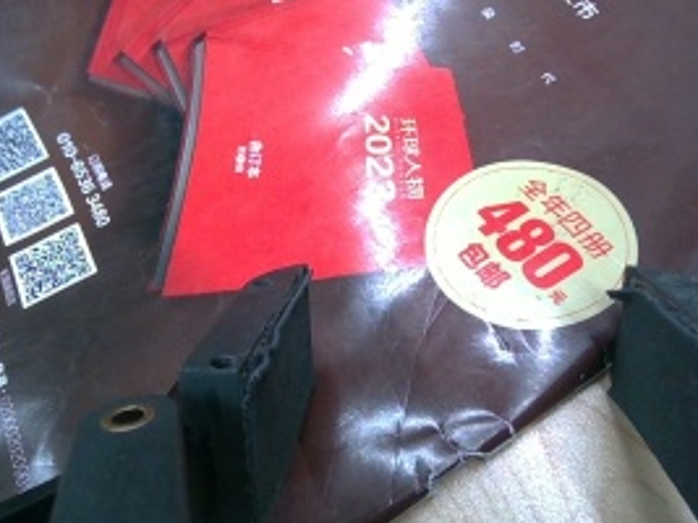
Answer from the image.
the round price sticker at [531, 244] width across: 4.5 cm
the round price sticker at [531, 244] distance from viewpoint: 12.5 cm
